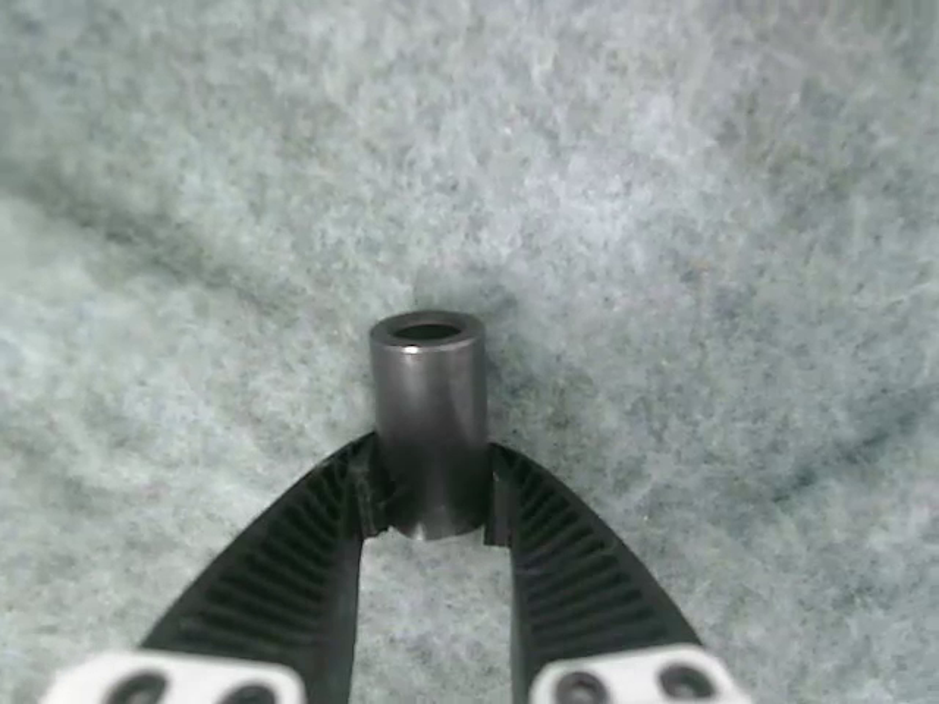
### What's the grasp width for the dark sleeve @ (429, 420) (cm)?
The dark sleeve @ (429, 420): about 1.8 centimetres.

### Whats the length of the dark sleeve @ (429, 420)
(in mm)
About 38 millimetres.

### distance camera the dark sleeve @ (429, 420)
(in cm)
Estimated at 10.3 centimetres.

